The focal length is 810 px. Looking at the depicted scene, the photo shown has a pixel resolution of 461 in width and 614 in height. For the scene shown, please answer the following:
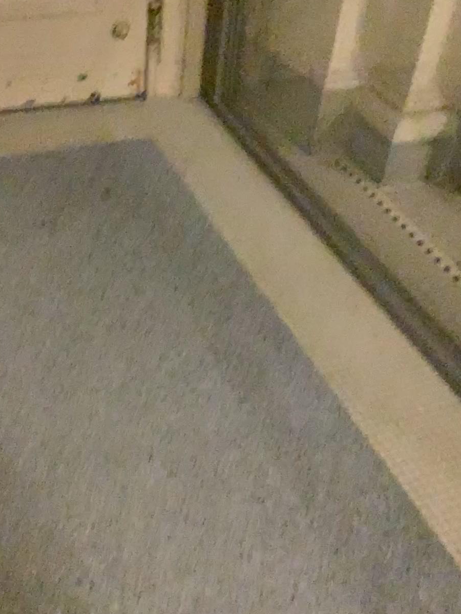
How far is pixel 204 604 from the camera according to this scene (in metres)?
1.42

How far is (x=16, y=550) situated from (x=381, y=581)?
2.17ft

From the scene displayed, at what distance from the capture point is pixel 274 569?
149cm

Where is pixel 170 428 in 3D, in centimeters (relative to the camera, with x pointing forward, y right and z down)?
(173, -13, 26)

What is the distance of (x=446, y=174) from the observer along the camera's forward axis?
8.70 ft

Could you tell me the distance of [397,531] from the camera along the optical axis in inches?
62.3

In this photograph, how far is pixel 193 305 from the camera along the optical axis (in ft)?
6.70

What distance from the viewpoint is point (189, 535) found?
153 cm

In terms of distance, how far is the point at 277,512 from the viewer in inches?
62.5

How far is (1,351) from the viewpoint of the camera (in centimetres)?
184

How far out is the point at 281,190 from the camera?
2.53 meters

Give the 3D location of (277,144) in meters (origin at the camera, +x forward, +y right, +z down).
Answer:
(2.74, 0.16, -0.55)

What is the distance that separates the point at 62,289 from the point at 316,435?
0.74 metres

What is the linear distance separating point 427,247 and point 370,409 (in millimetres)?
668

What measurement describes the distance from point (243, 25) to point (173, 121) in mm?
408

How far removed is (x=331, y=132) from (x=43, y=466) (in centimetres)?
151

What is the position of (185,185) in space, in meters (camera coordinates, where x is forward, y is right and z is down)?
(2.45, -0.14, -0.37)
